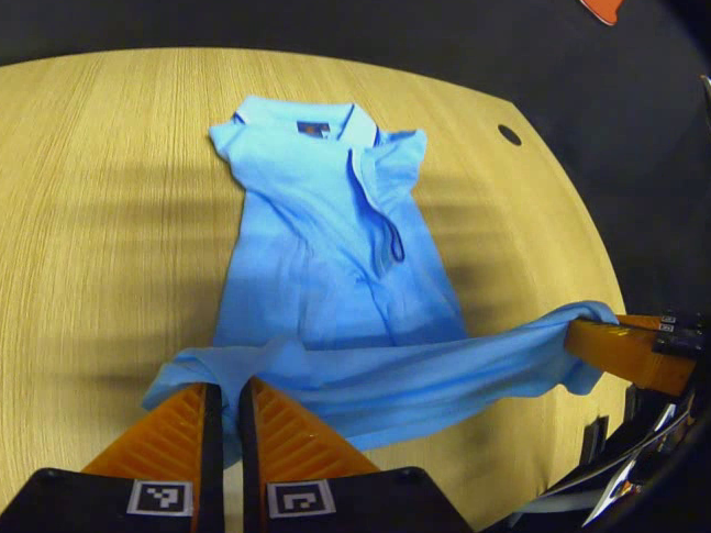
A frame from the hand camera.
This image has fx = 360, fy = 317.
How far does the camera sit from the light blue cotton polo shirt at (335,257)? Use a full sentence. The light blue cotton polo shirt at (335,257) sits 31.2 cm from the camera.
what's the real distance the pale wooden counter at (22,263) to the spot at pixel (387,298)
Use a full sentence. Going straight from the pale wooden counter at (22,263) to the spot at pixel (387,298) covers 32.8 cm.
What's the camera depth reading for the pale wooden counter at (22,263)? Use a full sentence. The pale wooden counter at (22,263) has a depth from the camera of 19.8 cm.
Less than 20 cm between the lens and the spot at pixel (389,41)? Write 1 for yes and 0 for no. 0
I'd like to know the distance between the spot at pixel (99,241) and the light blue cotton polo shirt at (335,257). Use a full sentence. The segment joining the spot at pixel (99,241) and the light blue cotton polo shirt at (335,257) has a length of 21.0 cm.
